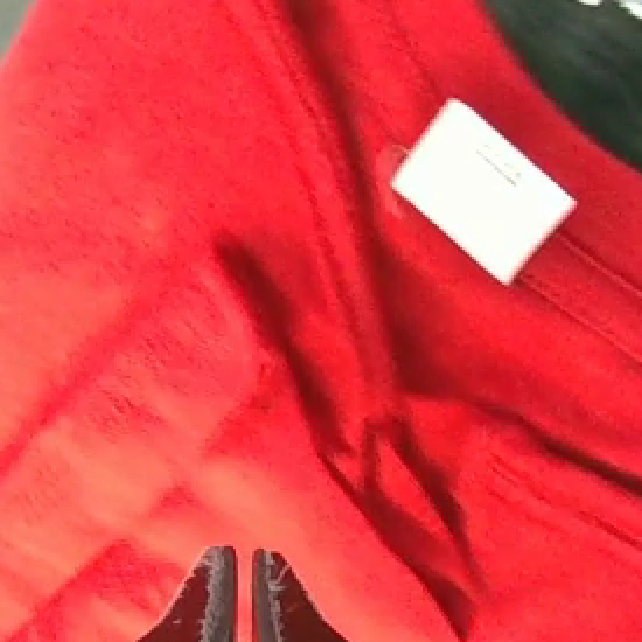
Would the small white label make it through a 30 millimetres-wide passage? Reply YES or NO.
YES
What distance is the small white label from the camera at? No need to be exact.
Approx. 161 millimetres
